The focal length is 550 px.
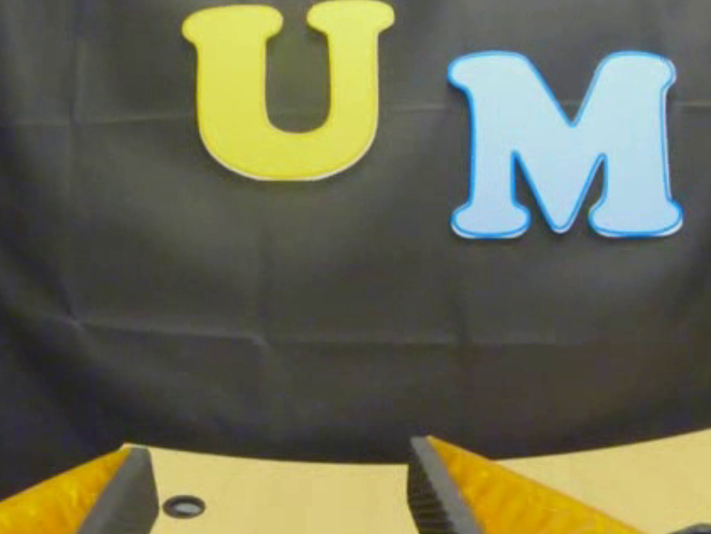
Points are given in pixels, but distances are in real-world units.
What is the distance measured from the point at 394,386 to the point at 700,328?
0.638 meters

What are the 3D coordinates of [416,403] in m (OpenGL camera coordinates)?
(0.117, -0.288, -0.966)

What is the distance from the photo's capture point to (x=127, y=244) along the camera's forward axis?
3.141 ft

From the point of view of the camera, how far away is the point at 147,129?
3.081ft

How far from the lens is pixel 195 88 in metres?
0.929

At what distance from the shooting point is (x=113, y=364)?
3.231 ft

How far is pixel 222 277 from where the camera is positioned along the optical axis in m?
0.952

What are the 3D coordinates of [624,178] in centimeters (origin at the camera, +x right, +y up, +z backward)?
(50.5, 16.9, -89.9)

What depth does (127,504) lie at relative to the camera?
0.120 m

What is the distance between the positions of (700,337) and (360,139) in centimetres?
82.5

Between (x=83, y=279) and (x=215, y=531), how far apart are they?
25.20 inches

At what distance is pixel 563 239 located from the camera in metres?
0.917

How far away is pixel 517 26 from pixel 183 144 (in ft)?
2.266

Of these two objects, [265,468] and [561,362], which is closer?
[265,468]

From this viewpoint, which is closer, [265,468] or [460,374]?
[265,468]

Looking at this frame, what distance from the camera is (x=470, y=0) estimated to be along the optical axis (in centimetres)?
88.9

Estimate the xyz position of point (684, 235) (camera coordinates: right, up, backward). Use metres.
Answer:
(0.646, 0.045, -0.906)

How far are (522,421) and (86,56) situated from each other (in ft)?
3.998

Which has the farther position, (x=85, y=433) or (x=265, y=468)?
(x=85, y=433)

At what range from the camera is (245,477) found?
2.361ft

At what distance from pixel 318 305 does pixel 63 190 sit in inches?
22.81
